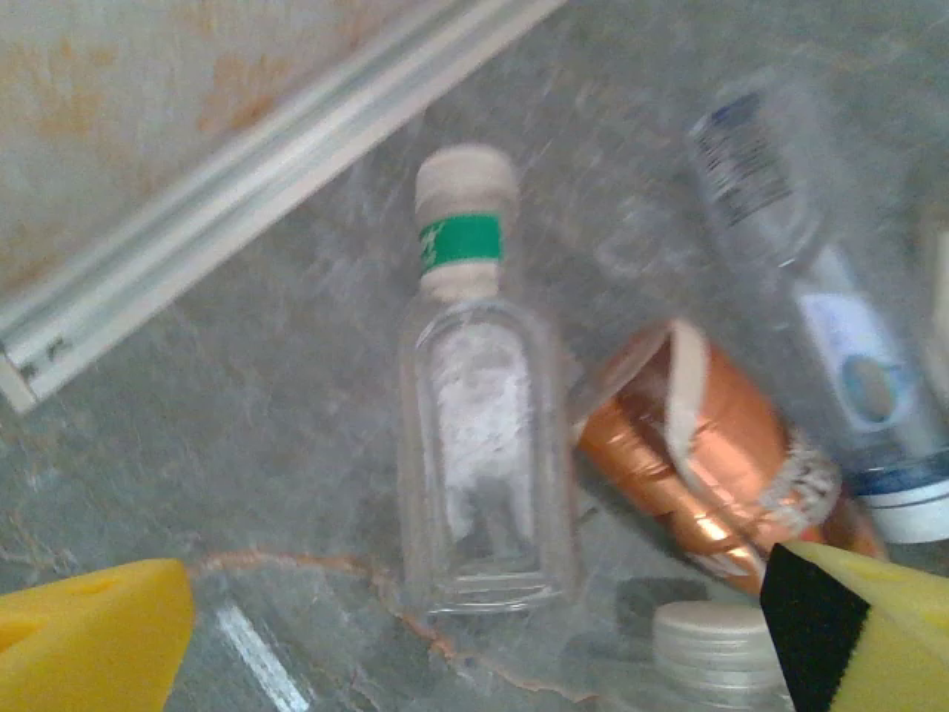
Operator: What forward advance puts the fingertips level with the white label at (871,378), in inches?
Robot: 4.4 inches.
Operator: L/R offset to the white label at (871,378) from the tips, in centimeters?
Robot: Right by 13.8 centimeters.
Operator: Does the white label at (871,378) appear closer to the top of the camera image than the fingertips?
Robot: Yes.
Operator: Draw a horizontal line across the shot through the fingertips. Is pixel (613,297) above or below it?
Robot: Above.
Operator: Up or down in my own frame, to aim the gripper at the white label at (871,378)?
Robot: Down.
